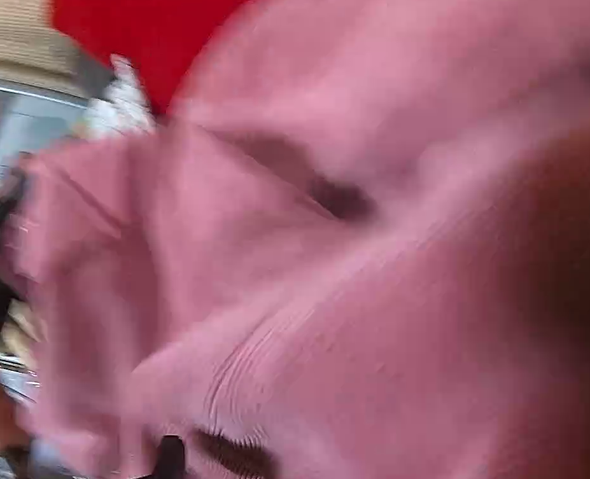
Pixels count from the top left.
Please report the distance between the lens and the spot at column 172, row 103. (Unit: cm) 68.8
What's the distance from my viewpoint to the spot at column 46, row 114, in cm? 110.0
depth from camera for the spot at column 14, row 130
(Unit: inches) 40.8
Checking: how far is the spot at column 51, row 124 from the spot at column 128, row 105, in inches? 23.7
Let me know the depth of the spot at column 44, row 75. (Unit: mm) 1066
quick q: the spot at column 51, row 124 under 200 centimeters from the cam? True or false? True.
